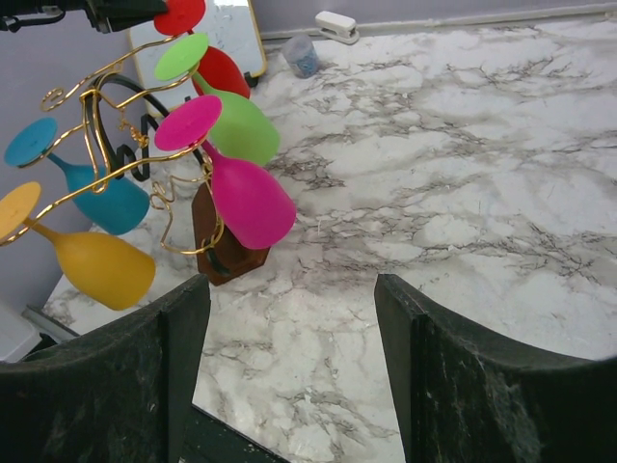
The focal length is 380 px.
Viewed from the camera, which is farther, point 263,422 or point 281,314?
point 281,314

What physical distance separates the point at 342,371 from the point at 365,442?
0.266 feet

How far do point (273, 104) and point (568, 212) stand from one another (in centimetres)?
53.3

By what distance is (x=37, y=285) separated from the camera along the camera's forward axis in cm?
78.9

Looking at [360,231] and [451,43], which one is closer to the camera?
[360,231]

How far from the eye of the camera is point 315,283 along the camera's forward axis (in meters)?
0.537

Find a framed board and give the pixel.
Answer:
(228, 32)

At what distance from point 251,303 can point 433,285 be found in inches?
10.30

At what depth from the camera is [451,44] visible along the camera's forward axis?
0.627 meters

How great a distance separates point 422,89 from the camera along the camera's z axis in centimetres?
61.1

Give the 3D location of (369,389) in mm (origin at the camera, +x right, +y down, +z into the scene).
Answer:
(70, 184, 447)

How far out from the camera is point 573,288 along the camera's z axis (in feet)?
1.337

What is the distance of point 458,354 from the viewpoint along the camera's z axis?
0.240 ft

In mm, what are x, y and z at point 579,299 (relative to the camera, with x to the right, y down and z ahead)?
(288, 71, 401)

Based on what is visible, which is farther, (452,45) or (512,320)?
(452,45)

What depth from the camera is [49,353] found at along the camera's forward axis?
76 mm

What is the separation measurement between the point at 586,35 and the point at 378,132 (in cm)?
31.7

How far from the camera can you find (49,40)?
72.3cm
